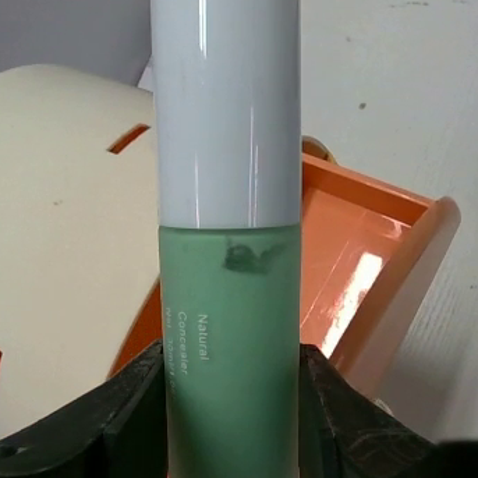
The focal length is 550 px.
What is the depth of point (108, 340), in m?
0.20
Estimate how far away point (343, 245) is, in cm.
26.0
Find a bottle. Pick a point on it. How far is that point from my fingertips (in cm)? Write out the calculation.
Where the fingertips would meet: at (236, 355), depth: about 14.9 cm
Bottle: at (225, 31), depth: about 10.4 cm
Ahead = object depth - fingertip depth = 10.4 - 14.9 = -4.5 cm
Right of the fingertips: about -0.1 cm
Down from the fingertips: about -6.7 cm
Straight-line distance = sqrt(ahead^2 + right^2 + down^2) = sqrt((-4.5)^2 + (-0.1)^2 + (-6.7)^2) = 8.1 cm
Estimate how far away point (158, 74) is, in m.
0.11
